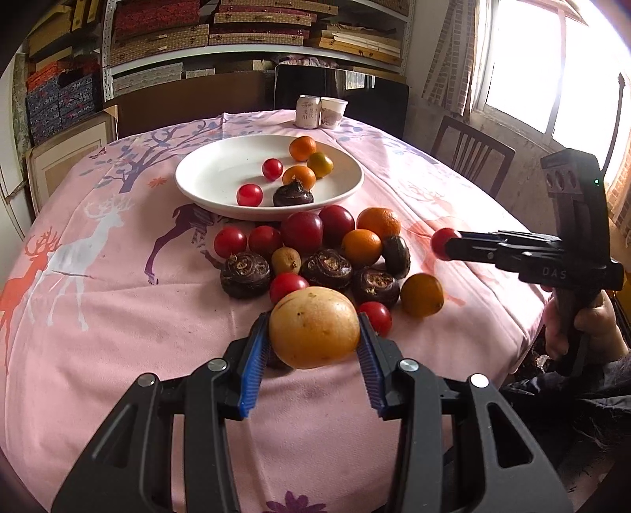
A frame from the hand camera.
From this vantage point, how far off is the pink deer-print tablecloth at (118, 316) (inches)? About 6.0 inches from the camera.
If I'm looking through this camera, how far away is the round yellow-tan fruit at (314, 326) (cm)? About 9.7 centimeters from the camera.
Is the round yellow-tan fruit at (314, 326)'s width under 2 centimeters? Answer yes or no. No.
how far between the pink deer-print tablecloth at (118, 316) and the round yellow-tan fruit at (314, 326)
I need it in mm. Roughly 173 millimeters in a straight line.
